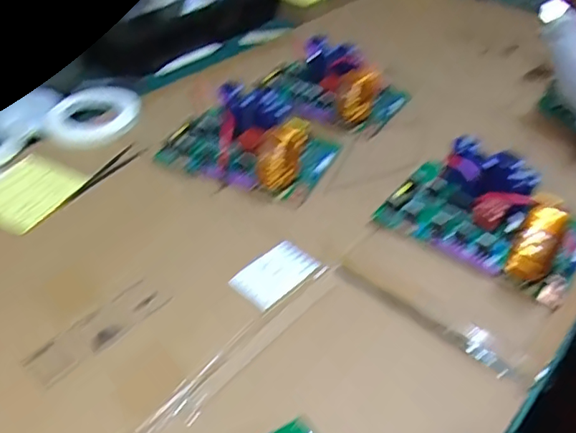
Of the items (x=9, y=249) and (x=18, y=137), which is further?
(x=18, y=137)

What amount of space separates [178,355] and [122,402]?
0.181 ft

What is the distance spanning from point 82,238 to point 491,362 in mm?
404

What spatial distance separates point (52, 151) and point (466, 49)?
2.045 ft

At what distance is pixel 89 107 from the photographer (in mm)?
727

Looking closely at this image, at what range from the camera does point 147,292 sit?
501 millimetres

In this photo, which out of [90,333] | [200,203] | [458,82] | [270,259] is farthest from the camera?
[458,82]

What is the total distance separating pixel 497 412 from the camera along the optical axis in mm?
435

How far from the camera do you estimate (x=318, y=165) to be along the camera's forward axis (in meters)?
0.64

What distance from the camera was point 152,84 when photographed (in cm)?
81.9

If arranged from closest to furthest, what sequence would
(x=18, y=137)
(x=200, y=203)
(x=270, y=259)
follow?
(x=270, y=259) < (x=200, y=203) < (x=18, y=137)

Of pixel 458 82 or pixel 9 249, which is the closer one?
pixel 9 249

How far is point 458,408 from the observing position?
17.41 inches

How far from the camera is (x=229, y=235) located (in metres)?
0.56

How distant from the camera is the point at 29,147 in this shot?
677mm

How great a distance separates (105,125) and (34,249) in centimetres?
22.5

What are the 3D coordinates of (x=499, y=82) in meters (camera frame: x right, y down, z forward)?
(0.313, -0.199, 0.803)

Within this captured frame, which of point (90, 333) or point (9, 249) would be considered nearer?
point (90, 333)

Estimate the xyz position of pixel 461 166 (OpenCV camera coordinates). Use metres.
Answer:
(0.175, -0.050, 0.545)

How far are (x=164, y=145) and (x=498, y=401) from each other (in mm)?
453

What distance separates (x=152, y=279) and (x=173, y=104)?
0.29m

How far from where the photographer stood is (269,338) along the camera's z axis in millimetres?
468

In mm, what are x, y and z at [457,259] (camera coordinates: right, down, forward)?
(166, 42, 532)
